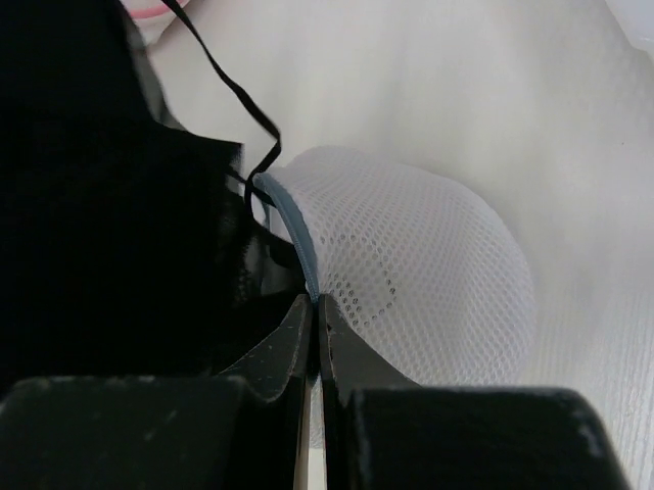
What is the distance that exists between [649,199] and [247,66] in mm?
338

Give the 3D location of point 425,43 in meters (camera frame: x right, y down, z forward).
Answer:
(0.075, -0.157, 0.304)

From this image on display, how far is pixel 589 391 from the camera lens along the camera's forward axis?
228 mm

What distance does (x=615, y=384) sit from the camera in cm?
22.3

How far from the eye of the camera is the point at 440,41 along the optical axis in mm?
298

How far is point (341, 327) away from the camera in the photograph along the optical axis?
0.357ft

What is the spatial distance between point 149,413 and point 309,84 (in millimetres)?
352

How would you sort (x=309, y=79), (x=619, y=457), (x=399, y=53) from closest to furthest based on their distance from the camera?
(x=619, y=457), (x=399, y=53), (x=309, y=79)

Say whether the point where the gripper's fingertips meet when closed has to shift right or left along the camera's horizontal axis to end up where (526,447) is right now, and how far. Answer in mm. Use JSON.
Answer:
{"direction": "right", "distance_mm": 19}

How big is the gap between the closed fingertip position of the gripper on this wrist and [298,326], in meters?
0.04

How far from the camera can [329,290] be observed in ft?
0.46

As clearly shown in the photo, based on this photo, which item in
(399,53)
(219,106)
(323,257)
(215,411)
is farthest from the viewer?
(219,106)

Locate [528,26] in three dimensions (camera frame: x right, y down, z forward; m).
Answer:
(0.138, -0.153, 0.271)

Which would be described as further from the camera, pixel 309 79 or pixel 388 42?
pixel 309 79

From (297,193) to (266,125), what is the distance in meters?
0.24

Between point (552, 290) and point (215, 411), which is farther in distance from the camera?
point (552, 290)

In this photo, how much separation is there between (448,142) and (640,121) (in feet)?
0.37

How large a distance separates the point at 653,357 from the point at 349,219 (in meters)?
0.20

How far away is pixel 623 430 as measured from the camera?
0.22m

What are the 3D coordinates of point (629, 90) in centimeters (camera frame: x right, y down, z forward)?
(18.3, -9.6, 24.0)

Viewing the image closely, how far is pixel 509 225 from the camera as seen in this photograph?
0.26 meters

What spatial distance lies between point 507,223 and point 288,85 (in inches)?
8.75

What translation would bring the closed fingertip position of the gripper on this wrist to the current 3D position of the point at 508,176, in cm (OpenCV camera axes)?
(12.4, -6.8, 11.5)

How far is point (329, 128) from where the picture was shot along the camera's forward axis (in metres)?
0.33

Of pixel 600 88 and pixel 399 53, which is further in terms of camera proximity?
pixel 399 53

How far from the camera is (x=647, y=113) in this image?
0.768 feet

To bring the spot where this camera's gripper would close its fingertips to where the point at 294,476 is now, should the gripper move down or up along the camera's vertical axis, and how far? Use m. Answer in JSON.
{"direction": "down", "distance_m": 0.018}
